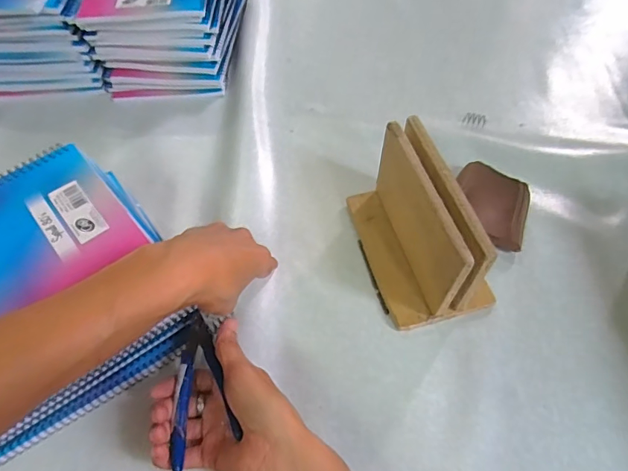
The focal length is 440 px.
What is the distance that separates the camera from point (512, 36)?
2.140 feet

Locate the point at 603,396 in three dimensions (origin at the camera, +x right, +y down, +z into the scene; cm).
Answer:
(24.8, 13.7, 37.2)

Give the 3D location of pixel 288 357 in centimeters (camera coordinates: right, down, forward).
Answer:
(-2.3, 11.0, 39.5)

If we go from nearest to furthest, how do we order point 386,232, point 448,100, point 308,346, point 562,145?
point 308,346, point 386,232, point 562,145, point 448,100

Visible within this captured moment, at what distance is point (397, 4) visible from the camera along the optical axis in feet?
2.301

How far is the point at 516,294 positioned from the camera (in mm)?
425

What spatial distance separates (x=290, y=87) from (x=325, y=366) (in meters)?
0.382

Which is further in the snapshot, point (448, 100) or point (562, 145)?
point (448, 100)

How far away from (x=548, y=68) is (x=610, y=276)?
0.335m

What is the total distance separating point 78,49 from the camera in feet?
1.843

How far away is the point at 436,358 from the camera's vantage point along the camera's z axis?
39.5 centimetres

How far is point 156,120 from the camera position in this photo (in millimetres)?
577

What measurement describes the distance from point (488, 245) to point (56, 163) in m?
0.362

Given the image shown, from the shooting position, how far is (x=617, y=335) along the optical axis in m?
0.400

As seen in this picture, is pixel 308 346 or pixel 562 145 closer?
pixel 308 346

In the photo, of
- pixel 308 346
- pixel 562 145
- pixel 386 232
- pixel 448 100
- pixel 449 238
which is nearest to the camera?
pixel 449 238

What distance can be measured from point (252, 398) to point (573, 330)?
0.302 metres

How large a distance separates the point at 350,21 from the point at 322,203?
35.1 centimetres

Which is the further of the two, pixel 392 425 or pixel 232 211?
pixel 232 211

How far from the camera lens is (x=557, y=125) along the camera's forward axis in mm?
546

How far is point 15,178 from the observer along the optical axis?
1.199 feet

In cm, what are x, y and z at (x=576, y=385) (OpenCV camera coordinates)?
(22.9, 13.1, 37.9)
